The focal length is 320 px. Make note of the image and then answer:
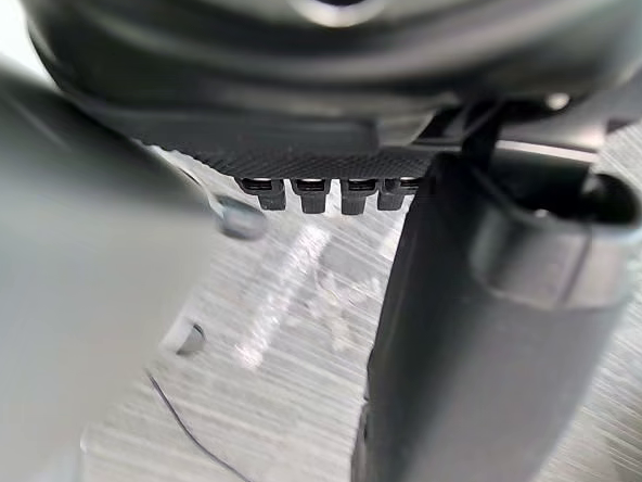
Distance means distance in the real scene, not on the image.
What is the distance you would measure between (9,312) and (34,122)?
4.8 centimetres

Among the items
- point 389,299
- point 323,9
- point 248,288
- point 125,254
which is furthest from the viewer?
point 248,288

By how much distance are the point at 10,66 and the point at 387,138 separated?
98 millimetres

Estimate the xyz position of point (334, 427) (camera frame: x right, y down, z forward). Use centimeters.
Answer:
(3.0, 41.5, 69.0)

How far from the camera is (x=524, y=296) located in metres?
0.045

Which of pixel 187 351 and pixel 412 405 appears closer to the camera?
pixel 412 405

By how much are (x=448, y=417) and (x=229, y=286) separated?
1.921 feet

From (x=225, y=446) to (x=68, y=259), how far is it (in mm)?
716

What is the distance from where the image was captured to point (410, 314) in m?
0.058

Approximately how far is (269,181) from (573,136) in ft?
0.274

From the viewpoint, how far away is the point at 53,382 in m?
0.108

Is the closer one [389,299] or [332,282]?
[389,299]

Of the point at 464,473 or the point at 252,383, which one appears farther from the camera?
the point at 252,383

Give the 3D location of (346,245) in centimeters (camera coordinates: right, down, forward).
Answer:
(5.0, 1.0, 63.1)

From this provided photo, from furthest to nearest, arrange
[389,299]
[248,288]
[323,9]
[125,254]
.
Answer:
[248,288] → [125,254] → [389,299] → [323,9]

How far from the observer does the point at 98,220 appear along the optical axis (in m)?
0.095

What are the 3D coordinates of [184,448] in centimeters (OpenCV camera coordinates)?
(-27.9, 42.6, 63.7)

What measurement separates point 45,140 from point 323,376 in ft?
2.194

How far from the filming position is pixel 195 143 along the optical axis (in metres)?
0.064

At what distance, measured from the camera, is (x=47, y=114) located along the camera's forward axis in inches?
3.20

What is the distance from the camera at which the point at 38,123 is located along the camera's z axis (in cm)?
7.9

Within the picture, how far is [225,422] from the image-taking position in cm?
64.4

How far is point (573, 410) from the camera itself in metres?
0.051
